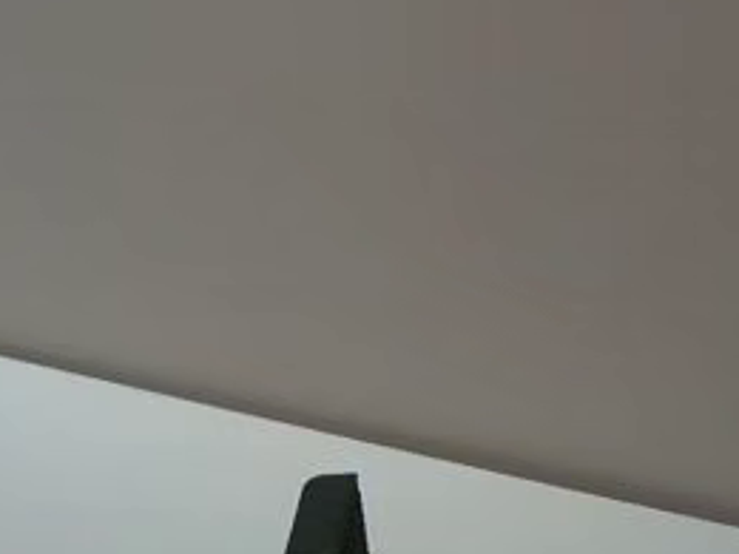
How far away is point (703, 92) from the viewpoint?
0.420 metres

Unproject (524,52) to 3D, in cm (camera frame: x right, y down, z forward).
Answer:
(6.3, -9.1, 44.8)

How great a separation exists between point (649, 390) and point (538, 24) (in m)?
0.165

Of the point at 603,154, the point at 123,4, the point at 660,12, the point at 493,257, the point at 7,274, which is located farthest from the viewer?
the point at 7,274

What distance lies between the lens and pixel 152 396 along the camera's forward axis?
592 mm

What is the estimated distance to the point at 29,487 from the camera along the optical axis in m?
0.527

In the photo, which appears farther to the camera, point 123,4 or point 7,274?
point 7,274

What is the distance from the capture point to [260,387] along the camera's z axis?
0.574 m

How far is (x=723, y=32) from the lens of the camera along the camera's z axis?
408 mm

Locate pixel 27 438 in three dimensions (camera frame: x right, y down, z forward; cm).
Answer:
(-15.6, 7.5, 56.3)

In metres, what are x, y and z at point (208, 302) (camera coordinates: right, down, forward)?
(-0.076, 0.012, 0.569)

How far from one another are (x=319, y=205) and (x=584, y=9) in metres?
0.156

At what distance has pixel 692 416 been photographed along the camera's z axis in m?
0.474

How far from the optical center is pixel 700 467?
0.480 meters

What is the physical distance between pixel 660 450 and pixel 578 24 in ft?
0.627

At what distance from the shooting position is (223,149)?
533 millimetres

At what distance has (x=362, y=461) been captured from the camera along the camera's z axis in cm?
52.6

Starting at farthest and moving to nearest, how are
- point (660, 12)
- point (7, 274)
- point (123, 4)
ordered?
point (7, 274), point (123, 4), point (660, 12)

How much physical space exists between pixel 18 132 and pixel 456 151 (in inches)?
9.17

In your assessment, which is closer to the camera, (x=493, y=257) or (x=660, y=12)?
(x=660, y=12)

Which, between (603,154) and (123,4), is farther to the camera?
(123,4)

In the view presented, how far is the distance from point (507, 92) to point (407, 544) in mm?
190

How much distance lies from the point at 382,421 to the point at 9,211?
0.221 meters
